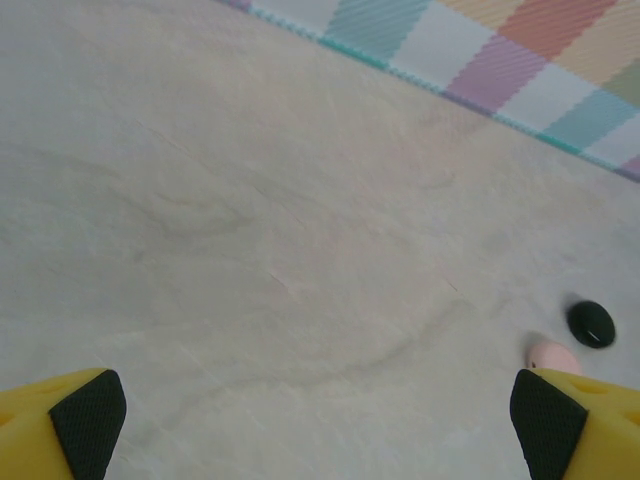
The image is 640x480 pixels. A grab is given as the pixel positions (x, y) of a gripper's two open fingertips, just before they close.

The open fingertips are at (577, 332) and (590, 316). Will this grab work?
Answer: No

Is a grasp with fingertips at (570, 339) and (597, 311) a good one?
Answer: Yes

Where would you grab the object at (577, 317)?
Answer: [[569, 293], [602, 360]]

